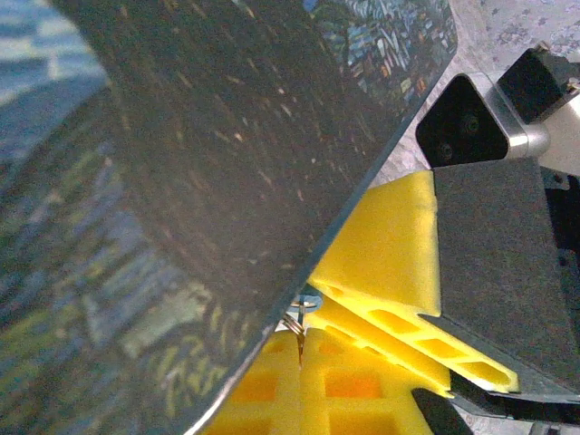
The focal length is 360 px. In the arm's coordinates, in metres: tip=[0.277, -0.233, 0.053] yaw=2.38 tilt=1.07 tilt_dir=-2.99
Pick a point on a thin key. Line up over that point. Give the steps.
Thin key: pixel (299, 344)
Where the gripper would land: (299, 351)
Gap right in the image ≈ -0.010 m
Gap up in the image ≈ 0.002 m
Image right, in the arm's axes = (cos(yaw), sin(yaw)) = (cos(2.38), sin(2.38)) = (-0.724, 0.690)
Image up, in the arm's axes = (-sin(yaw), cos(yaw)) = (-0.690, -0.724)
Move = gap right × image right + gap up × image up = -0.010 × (-0.724, 0.690) + 0.002 × (-0.690, -0.724) = (0.006, -0.008) m
New position = tip + move = (0.277, -0.233) + (0.006, -0.008) = (0.283, -0.241) m
Length of the move = √(0.006² + (-0.008)²) = 0.010 m
Already lined up (within 0.02 m)? 0.010 < 0.02, so yes
